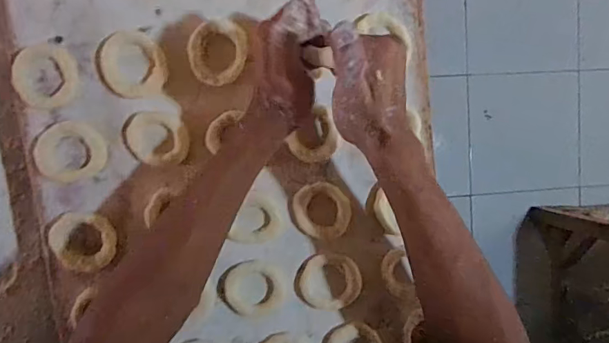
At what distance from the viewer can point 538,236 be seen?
1517 mm

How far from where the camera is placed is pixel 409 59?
1.620ft

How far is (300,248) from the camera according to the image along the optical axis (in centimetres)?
49.5

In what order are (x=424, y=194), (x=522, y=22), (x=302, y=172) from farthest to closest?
(x=522, y=22) > (x=302, y=172) > (x=424, y=194)

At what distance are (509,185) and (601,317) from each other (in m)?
0.490

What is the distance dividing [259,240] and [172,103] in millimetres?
167

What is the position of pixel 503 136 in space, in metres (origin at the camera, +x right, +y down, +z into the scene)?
(0.653, -0.113, 1.488)

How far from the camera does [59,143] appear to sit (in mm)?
470

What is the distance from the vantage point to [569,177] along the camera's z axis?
1503mm

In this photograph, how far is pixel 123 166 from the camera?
481 millimetres

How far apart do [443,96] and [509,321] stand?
125.6 cm

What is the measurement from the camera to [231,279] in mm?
490

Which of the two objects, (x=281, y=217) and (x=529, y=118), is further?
(x=529, y=118)

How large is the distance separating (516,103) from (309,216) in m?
1.231

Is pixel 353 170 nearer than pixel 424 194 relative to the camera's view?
No

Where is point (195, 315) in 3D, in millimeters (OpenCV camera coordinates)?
(-117, 154, 489)

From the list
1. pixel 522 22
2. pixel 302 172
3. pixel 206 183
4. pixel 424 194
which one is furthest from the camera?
pixel 522 22

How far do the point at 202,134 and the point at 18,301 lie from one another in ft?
0.976

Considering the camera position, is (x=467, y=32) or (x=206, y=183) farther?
(x=467, y=32)

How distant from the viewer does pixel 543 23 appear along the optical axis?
144.3 centimetres

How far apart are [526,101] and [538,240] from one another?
47.3 cm

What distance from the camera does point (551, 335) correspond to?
1538mm

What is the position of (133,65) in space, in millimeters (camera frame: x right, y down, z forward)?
(-171, -105, 475)
